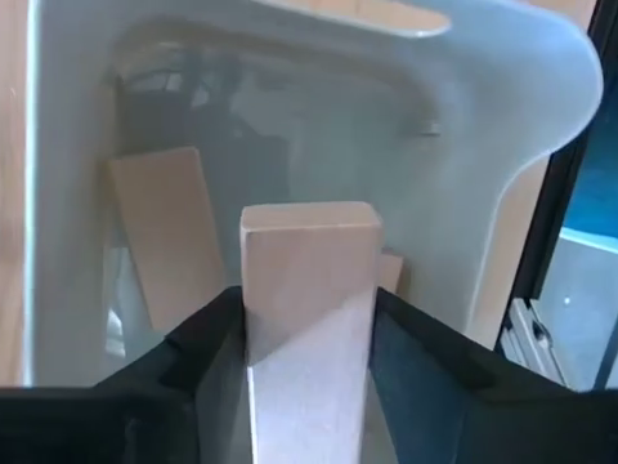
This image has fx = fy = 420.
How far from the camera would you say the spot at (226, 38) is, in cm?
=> 16.2 centimeters.
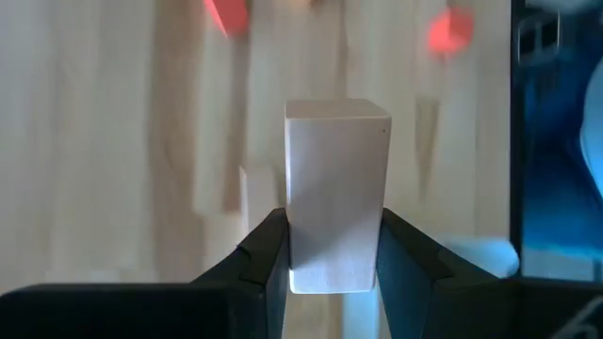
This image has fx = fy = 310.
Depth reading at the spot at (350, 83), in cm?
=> 32.4 centimeters.
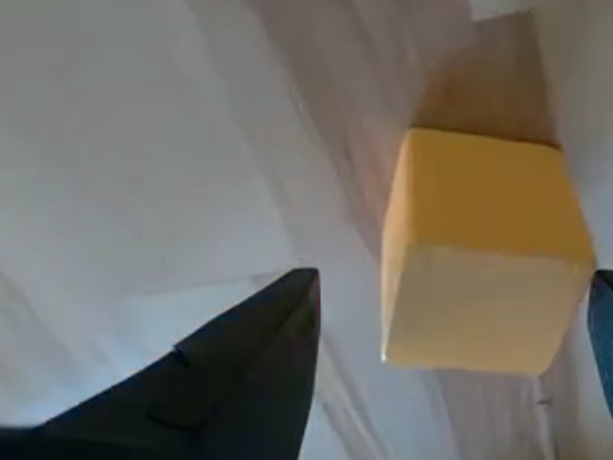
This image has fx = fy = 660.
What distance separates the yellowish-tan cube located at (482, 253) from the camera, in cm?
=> 9.6 centimeters.
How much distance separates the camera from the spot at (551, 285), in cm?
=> 9.8 centimeters.
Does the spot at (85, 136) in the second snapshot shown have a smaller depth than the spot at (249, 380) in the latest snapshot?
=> No.
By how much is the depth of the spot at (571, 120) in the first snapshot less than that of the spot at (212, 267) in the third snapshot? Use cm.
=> 2.9 centimeters.
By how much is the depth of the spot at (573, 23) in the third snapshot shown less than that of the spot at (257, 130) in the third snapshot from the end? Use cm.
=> 6.8 centimeters.
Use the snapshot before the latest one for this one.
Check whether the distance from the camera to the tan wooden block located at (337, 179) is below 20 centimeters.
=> Yes.
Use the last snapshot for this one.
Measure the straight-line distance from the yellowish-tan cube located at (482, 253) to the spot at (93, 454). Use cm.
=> 6.7 centimeters.
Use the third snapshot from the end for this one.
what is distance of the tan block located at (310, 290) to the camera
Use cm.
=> 9.2 centimeters.
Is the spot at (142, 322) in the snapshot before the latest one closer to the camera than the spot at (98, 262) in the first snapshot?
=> Yes.
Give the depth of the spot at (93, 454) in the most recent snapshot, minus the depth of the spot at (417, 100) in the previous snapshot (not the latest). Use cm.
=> -30.2 centimeters.
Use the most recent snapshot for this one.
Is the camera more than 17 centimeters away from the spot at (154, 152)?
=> No.
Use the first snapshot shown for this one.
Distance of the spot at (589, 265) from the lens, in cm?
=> 132.4 centimeters.
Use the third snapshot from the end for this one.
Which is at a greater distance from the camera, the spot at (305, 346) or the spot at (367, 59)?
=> The spot at (367, 59).
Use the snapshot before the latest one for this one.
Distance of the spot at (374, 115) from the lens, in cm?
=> 8.1 centimeters.
